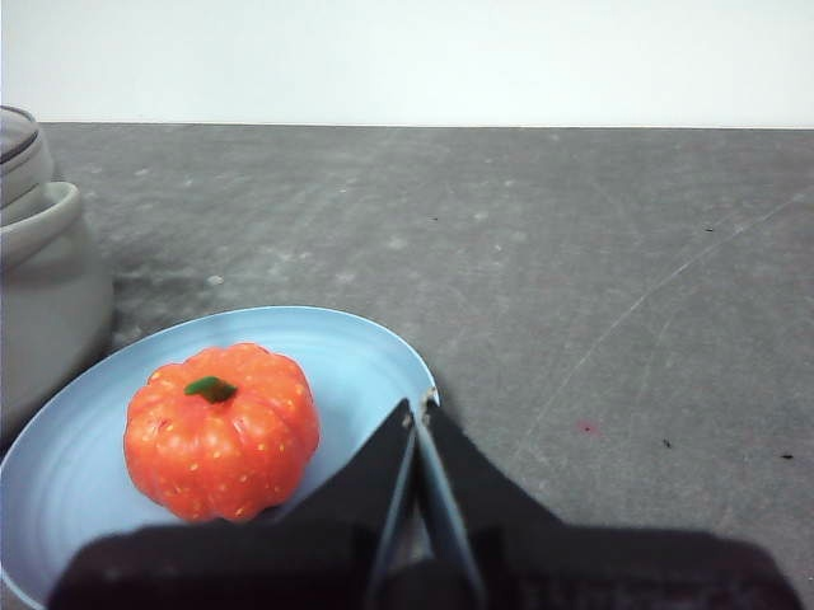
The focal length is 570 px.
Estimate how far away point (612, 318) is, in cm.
36.7
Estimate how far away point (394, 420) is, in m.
0.115
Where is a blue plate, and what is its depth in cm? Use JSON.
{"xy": [69, 494], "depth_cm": 27.0}
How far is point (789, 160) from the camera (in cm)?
57.7
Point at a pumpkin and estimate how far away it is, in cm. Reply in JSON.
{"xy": [221, 432], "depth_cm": 22.8}
